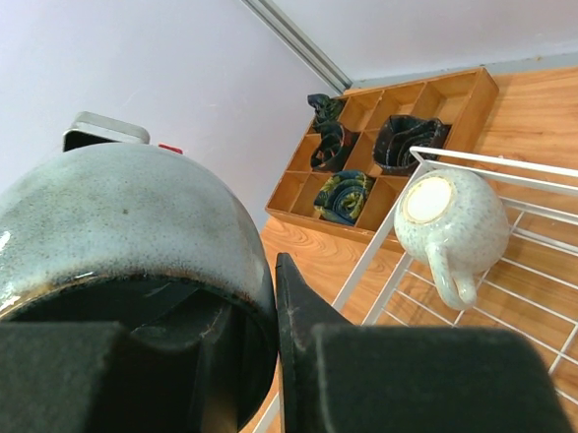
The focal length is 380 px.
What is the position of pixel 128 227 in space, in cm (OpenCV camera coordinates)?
(-3.8, 0.3, 8.9)

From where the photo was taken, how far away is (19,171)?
2.039 ft

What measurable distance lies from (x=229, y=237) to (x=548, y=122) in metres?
0.484

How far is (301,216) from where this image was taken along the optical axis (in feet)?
2.093

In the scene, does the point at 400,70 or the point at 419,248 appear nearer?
the point at 419,248

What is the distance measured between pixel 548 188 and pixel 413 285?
0.210 meters

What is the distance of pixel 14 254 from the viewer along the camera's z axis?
83 millimetres

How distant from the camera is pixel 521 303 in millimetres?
379

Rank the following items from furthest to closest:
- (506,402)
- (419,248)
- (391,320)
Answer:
(391,320) > (419,248) > (506,402)

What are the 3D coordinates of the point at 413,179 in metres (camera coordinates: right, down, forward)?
(0.132, -0.039, 0.410)

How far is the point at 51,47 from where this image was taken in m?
0.606

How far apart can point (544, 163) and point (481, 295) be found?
0.165 m

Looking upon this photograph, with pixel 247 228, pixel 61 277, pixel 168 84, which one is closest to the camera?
pixel 61 277

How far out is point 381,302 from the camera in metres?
0.437

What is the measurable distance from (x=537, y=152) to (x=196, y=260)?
1.558 feet

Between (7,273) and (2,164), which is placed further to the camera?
(2,164)

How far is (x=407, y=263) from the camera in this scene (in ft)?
1.445

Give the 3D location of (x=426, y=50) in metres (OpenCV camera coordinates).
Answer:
(0.229, -0.276, 0.636)

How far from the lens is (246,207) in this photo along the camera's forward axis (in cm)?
84.2

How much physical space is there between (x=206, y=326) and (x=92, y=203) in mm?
42

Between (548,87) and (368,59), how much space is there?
36.0cm

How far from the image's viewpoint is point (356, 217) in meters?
0.540

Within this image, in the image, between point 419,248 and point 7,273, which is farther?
point 419,248
